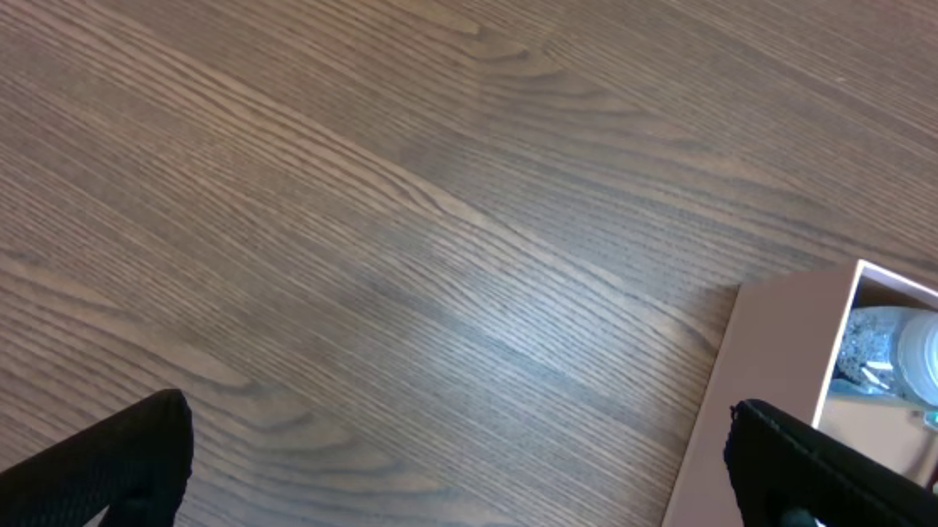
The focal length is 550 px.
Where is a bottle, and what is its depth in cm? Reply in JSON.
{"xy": [918, 356], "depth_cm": 24.2}
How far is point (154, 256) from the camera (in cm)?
33.9
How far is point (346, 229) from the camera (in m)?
0.353
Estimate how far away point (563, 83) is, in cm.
39.1
